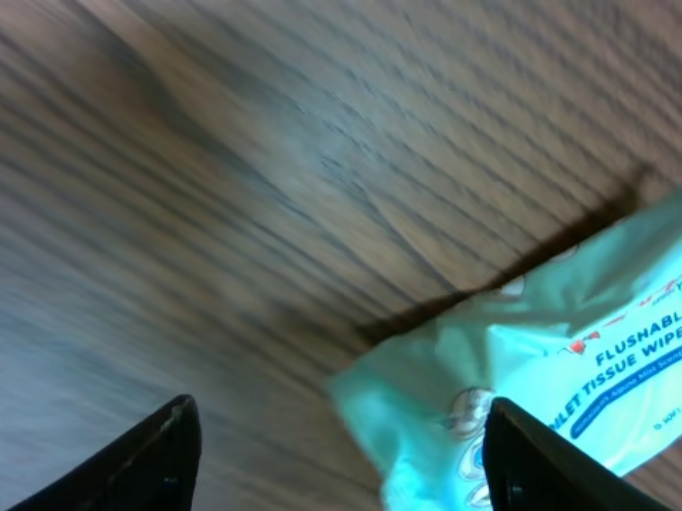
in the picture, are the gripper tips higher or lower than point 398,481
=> higher
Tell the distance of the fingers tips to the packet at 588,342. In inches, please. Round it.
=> 3
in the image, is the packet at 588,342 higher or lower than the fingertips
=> higher
